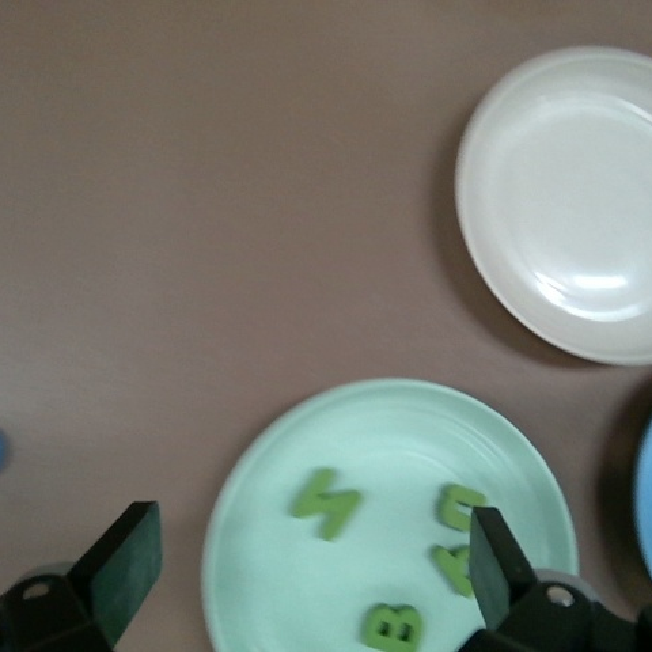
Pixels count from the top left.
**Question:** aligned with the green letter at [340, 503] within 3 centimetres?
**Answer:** no

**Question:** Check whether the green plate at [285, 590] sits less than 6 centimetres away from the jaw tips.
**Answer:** no

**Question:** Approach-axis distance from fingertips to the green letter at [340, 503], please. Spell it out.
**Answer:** twelve centimetres

